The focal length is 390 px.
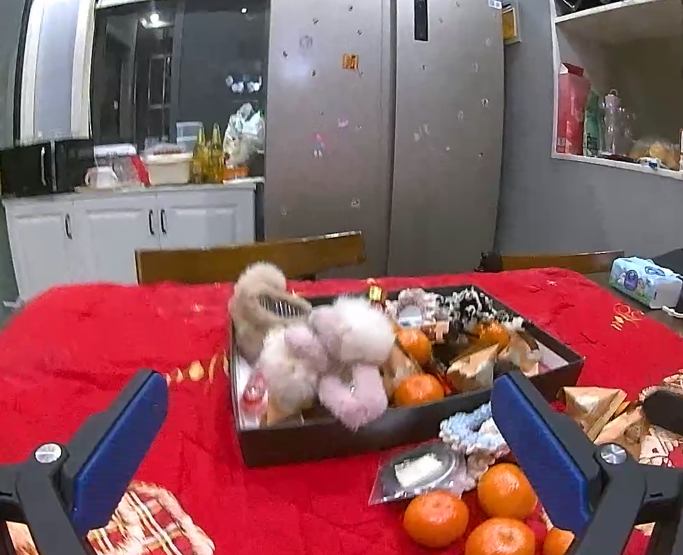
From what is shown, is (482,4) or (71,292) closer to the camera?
(71,292)

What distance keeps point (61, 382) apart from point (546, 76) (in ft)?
4.97

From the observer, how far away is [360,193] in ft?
4.25

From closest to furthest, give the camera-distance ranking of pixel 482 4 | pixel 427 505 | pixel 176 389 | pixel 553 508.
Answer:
pixel 553 508 → pixel 427 505 → pixel 176 389 → pixel 482 4

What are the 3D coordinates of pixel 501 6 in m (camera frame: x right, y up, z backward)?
(0.676, 1.104, -1.200)

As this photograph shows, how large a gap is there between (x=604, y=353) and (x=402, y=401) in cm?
28.9

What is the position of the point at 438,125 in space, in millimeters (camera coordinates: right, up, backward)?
(348, 534, -1261)

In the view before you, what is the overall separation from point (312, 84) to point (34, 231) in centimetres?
146.9

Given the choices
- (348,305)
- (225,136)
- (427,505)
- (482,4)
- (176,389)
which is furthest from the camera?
(225,136)

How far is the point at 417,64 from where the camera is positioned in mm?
1171

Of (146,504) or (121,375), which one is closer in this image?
(146,504)

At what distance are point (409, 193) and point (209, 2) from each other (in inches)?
61.00

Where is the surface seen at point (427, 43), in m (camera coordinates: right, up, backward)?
(0.312, 0.818, -1.151)

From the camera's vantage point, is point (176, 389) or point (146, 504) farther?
point (176, 389)

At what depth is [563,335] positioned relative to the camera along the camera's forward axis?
1.402ft

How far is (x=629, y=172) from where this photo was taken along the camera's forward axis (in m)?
0.83

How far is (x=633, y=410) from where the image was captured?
22.4 cm

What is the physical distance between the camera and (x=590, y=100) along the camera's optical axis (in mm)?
974

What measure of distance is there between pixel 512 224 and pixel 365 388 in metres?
1.36

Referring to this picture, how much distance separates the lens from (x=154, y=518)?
7.22 inches

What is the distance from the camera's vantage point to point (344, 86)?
1.16 m

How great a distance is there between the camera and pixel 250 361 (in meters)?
0.36

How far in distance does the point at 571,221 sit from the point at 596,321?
2.564 ft
